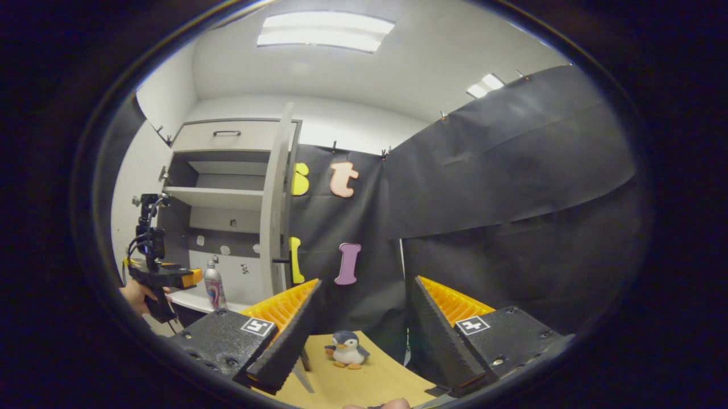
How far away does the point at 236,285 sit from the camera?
585mm

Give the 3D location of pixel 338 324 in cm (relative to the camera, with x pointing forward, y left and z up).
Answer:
(92.9, 16.9, -84.2)

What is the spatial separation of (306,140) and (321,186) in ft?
1.585

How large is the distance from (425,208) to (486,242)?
0.395m

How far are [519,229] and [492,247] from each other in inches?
5.33

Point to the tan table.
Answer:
[375, 380]

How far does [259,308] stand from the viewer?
8.4 centimetres

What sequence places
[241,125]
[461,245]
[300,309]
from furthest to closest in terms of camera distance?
[461,245] → [241,125] → [300,309]

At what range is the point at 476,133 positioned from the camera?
0.618 m

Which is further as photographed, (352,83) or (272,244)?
(352,83)

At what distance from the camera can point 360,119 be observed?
2093 millimetres

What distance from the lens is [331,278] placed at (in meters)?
1.021

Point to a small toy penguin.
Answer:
[347,349]

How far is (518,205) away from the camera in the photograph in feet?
1.486

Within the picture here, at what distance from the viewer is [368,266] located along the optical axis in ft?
3.690

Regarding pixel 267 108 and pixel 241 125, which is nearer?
pixel 241 125

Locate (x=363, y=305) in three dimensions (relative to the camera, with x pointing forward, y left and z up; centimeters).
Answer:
(102.6, 0.9, -71.9)

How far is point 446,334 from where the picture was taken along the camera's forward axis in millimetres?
63

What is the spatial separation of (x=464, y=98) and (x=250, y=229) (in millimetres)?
3029
